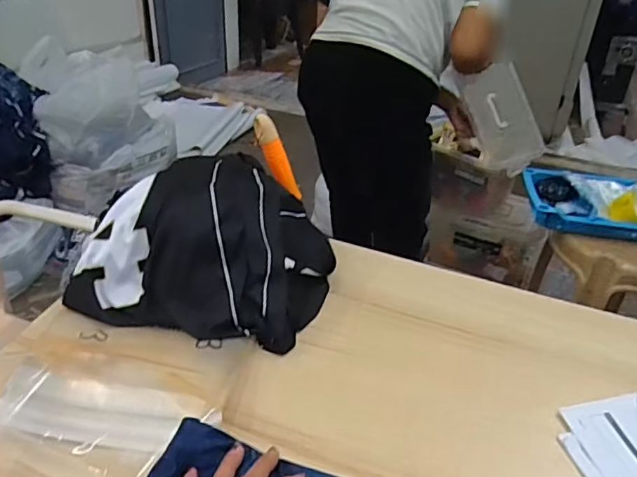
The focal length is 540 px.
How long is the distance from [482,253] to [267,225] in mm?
1164

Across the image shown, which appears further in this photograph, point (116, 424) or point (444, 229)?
point (444, 229)

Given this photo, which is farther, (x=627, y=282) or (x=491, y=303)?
(x=627, y=282)

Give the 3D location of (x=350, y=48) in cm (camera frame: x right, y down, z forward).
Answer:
(7.3, -43.6, 125.0)

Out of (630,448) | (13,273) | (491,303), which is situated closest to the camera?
(630,448)

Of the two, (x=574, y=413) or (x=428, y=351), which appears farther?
(x=428, y=351)

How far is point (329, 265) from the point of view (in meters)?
0.68

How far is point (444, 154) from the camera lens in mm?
1589

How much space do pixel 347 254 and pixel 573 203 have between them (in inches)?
37.08

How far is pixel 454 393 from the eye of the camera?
0.58m

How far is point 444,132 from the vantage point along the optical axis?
165.0 cm

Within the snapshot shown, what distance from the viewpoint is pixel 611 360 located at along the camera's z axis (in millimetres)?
585

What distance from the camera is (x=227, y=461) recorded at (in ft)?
1.55

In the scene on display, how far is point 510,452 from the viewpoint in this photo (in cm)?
50.6

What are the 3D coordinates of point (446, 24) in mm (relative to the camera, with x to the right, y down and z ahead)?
(291, -487, 1240)

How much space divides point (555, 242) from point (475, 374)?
91.4 centimetres

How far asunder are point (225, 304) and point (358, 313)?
0.17 m

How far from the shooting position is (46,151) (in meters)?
1.82

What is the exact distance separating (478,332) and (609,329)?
14.4 centimetres

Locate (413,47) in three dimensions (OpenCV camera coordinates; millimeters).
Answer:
(210, -423, 1204)

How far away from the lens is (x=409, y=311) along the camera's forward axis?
0.67 meters

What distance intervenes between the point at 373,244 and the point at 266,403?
87.8cm

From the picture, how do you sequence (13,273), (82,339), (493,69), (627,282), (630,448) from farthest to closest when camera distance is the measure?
1. (13,273)
2. (493,69)
3. (627,282)
4. (82,339)
5. (630,448)
